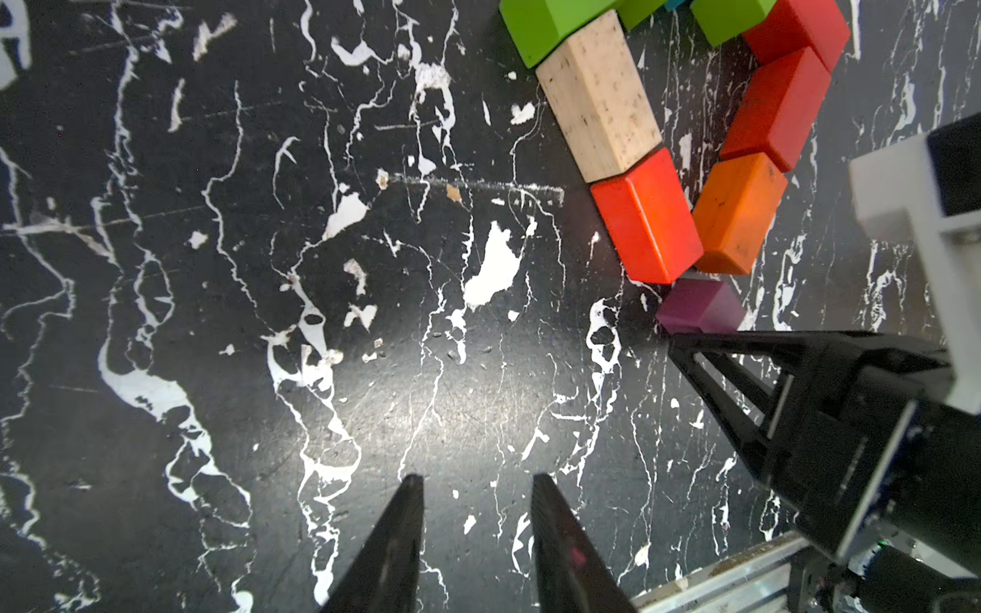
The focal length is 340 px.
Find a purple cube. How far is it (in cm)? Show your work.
Position in the image: (699, 307)
Opposite edges: (700, 280), (700, 332)
Size in the image = 332 - 280 = 52 px
Physical size: about 3.1 cm
Distance from the camera = focal length * physical size / size in the image = 340 * 3.1 / 52 = 20.3 cm
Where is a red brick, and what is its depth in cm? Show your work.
Position in the image: (645, 217)
Opposite edges: (629, 171), (676, 277)
Size in the image = sqrt((676 - 629)^2 + (277 - 171)^2) = 116 px
Physical size: about 5.8 cm
Distance from the camera = focal length * physical size / size in the image = 340 * 5.8 / 116 = 17.0 cm
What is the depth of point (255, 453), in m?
0.15
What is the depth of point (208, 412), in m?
0.14
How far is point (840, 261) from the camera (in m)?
0.28
